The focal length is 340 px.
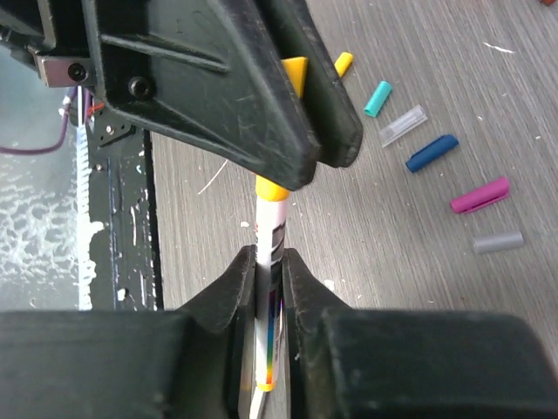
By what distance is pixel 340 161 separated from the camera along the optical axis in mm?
98

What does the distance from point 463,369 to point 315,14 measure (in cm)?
40.3

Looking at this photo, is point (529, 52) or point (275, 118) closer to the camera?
point (275, 118)

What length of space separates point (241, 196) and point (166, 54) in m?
0.263

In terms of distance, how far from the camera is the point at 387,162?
301mm

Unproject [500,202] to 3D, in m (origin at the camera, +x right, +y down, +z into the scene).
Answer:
(0.172, -0.008, 0.258)

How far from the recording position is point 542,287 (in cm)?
23.8

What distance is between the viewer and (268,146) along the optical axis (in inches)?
3.54

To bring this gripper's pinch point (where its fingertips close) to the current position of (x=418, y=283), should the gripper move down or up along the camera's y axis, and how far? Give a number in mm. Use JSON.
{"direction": "down", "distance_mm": 38}

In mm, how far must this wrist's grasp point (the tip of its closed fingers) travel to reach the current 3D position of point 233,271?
40

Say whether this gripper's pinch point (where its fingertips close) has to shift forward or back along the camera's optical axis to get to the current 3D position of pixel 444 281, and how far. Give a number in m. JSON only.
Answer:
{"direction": "forward", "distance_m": 0.115}

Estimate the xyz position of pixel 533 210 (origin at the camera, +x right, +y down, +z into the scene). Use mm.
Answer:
(190, -2, 248)

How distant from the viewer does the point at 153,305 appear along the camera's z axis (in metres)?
0.384

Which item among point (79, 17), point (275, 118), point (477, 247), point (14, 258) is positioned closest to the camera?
point (275, 118)

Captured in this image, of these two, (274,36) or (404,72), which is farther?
(404,72)

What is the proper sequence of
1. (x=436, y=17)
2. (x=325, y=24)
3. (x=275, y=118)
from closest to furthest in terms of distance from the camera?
(x=275, y=118) < (x=436, y=17) < (x=325, y=24)

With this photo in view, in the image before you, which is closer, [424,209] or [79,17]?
[79,17]

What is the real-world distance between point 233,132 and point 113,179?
40.7cm

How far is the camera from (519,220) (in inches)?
9.88

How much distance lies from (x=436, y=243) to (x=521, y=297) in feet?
0.218

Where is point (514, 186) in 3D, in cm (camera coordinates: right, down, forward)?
(18.2, -2.1, 25.6)

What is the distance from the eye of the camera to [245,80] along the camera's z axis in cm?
8.8

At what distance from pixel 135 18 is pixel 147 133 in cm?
36.3

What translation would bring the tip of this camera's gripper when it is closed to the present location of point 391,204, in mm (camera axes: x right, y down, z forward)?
(103, -25, 143)

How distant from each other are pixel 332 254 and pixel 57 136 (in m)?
0.471

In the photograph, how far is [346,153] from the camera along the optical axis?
0.315 feet

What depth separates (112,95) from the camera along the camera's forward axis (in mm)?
114
